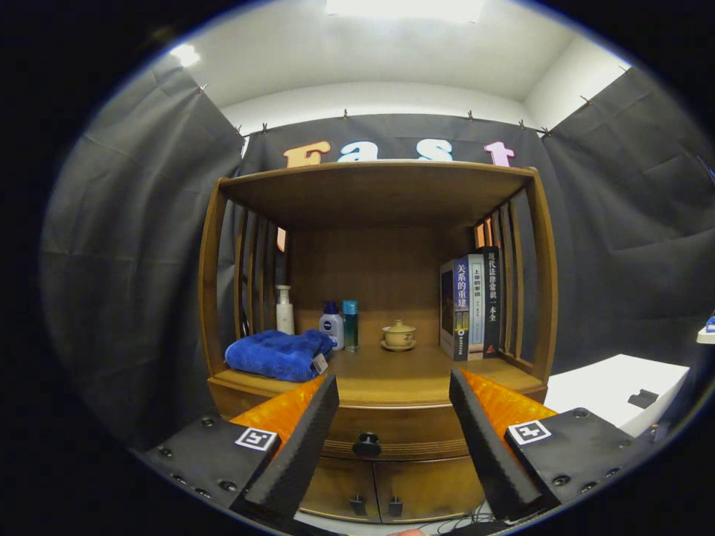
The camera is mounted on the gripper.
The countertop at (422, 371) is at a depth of 0.405 meters.
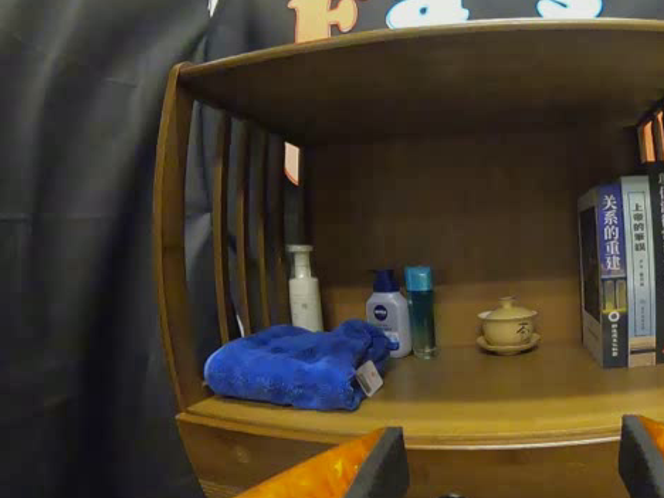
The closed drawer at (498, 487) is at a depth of 0.325 meters.
